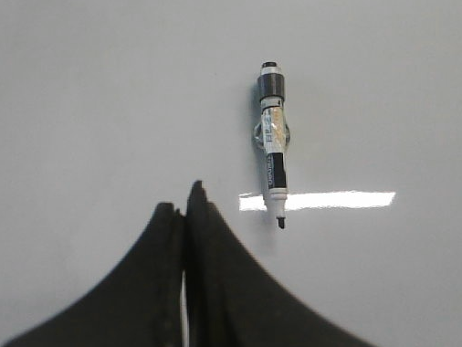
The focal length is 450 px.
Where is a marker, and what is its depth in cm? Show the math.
Position in the image: (271, 79)
Edges: (269, 62), (279, 227)
Size in the image = sqrt((279 - 269)**2 + (227 - 62)**2) = 165 px
Physical size ~ 13.6 cm
Depth = focal length * physical size / size in the image = 450 * 13.6 / 165 = 37.1 cm
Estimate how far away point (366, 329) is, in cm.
34.6
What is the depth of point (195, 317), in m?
0.09
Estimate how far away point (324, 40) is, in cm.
40.3
